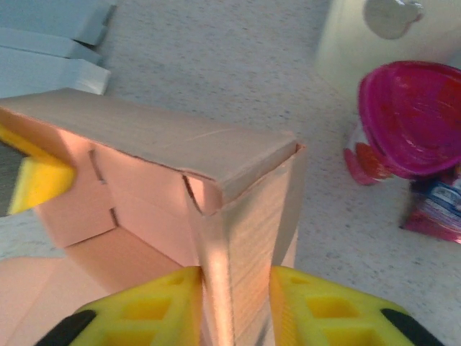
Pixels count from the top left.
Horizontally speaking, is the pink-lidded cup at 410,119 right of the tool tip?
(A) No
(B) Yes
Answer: B
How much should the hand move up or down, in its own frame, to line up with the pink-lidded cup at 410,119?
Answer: 1.8 cm up
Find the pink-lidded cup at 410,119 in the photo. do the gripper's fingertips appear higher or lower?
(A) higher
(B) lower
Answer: B
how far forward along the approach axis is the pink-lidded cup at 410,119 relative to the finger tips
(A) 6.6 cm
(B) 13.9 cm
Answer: B
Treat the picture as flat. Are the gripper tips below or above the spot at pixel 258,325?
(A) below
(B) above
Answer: B
